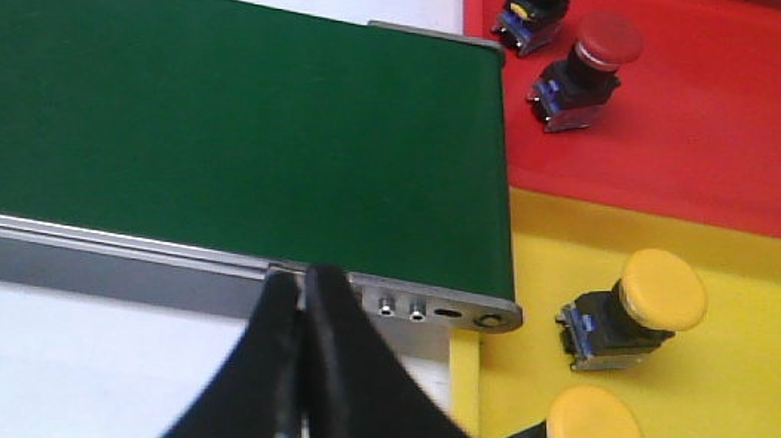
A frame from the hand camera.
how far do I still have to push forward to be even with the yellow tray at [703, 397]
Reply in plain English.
20.5 centimetres ahead.
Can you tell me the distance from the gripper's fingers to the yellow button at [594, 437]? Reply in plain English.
Estimated at 21.5 centimetres.
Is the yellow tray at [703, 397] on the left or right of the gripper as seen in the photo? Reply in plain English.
Pretty sure it's right.
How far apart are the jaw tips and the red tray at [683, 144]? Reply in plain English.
The gap is 42.7 centimetres.
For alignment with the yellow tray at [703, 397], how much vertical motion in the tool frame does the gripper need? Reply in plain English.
Approximately 18.8 centimetres down.
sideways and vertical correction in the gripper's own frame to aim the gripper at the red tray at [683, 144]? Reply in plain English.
The sideways and vertical offset from the gripper's axis to the red tray at [683, 144] is 23.8 centimetres right and 10.4 centimetres down.
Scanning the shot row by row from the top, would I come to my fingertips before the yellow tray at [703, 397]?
Yes.
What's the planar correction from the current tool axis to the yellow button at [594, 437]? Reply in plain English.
Move the gripper 10.8 centimetres right and 13.8 centimetres down.
